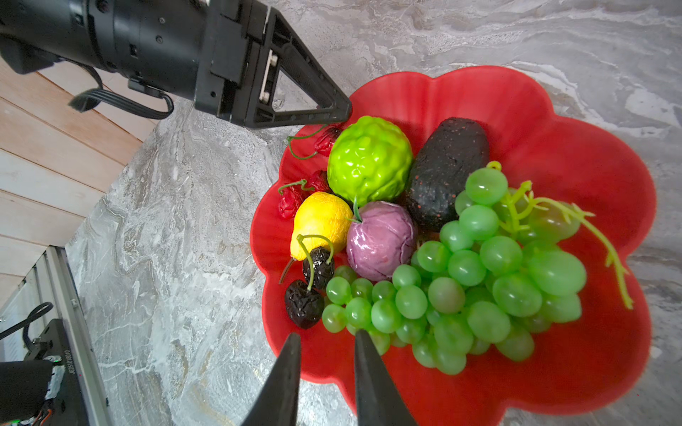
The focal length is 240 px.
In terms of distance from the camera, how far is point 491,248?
0.393 feet

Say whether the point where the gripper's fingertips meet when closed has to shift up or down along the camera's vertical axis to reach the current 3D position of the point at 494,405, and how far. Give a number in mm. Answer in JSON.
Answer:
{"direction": "down", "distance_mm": 38}

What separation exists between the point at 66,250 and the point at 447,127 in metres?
0.68

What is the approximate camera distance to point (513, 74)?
0.564 ft

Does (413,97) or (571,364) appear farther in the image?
(413,97)

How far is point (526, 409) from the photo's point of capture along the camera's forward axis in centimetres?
10.9

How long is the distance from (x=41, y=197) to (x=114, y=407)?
451mm

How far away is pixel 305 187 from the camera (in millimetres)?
232

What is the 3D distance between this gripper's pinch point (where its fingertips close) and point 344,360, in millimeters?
78

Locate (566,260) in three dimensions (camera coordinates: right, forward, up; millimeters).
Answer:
(103, 101, -21)

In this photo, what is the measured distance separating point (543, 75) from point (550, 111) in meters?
0.10

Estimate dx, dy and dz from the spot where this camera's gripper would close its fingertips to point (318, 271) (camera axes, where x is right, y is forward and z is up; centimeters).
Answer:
(-0.4, 8.3, 0.7)

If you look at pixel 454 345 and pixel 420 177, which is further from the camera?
pixel 420 177

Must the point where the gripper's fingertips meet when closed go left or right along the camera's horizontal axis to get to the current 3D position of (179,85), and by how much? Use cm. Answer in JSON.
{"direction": "left", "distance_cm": 8.9}

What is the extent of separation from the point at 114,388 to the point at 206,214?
0.21 metres

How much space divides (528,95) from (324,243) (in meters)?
0.17

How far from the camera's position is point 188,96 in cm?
15.7

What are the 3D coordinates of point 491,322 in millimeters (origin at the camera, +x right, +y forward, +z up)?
(80, 114, -51)

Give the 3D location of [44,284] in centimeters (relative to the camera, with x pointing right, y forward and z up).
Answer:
(-52.4, 44.5, -13.5)

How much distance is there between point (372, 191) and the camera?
18.2 centimetres

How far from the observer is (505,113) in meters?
0.18

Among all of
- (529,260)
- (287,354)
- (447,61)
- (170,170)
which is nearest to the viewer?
(287,354)

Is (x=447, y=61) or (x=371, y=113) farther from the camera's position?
(x=447, y=61)

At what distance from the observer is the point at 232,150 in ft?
1.21

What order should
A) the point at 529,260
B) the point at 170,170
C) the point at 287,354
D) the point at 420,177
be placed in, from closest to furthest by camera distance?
1. the point at 287,354
2. the point at 529,260
3. the point at 420,177
4. the point at 170,170

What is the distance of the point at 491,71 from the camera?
0.592 feet

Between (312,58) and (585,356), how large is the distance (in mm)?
212
